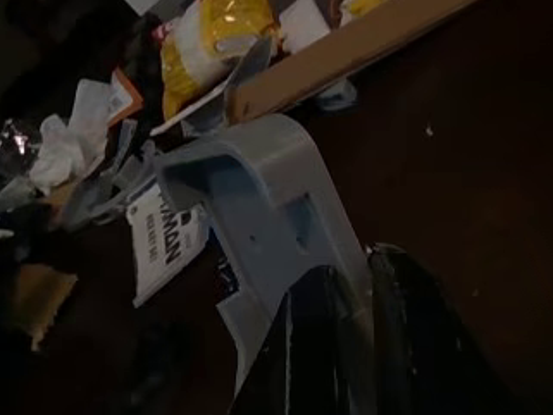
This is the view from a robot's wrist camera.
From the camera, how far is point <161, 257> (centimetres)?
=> 36.0 centimetres
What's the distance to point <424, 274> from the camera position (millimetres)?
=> 96 millimetres
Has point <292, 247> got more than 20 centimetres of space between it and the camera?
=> Nope
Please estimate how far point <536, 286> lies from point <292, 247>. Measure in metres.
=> 0.099 metres
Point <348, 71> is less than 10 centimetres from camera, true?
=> Nope
